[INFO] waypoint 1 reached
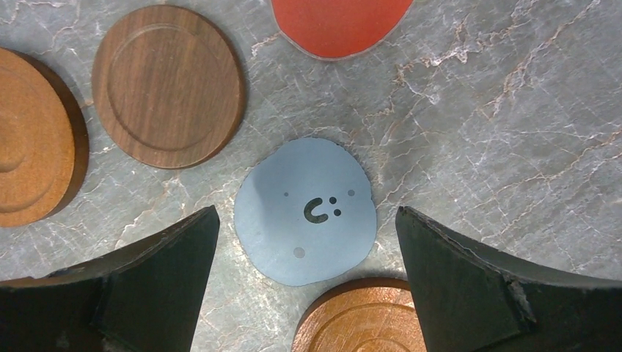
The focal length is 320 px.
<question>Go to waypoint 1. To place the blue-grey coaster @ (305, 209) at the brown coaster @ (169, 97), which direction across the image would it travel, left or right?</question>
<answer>left</answer>
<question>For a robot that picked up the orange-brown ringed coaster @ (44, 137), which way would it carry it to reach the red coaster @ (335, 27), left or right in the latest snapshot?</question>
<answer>right</answer>
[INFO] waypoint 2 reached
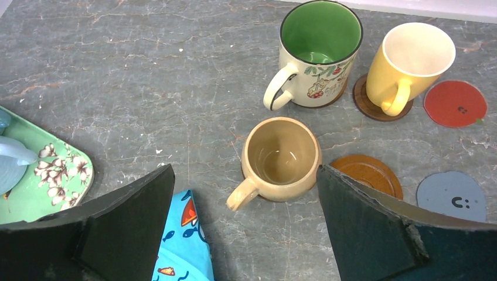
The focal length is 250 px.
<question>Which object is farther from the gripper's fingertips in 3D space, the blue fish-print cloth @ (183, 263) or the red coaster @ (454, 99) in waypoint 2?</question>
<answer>red coaster</answer>
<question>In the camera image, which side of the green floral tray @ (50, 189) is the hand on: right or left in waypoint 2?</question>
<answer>right</answer>
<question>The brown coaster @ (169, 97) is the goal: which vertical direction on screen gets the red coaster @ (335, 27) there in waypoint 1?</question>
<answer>down</answer>
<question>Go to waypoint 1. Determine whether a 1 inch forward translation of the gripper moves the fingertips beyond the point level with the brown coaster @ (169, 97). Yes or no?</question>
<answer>No.</answer>
